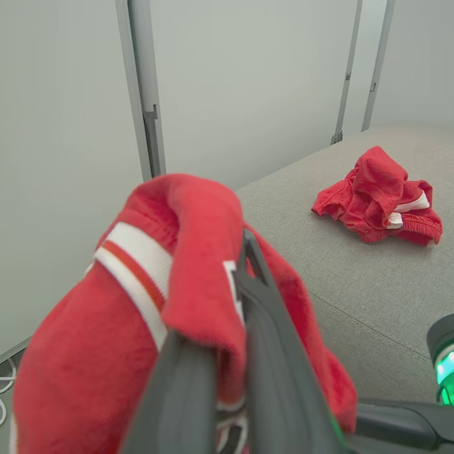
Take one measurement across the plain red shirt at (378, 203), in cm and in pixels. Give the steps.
Actual span ≈ 16.4 cm
Endpoints: (344, 178), (432, 243)
Apparent span = √((432 − 344)² + (243 − 178)²) = 109 px
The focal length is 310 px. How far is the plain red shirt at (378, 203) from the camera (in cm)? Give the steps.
Distance from the camera = focal length × actual span ÷ apparent span = 310 × 16.4 ÷ 109 = 46.6 cm
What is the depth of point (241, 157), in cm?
105.3
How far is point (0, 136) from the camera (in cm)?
51.0
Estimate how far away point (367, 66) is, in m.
1.396
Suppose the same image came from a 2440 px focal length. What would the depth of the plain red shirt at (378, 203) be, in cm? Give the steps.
Distance from the camera = focal length × actual span ÷ apparent span = 2440 × 16.4 ÷ 109 = 367.1 cm
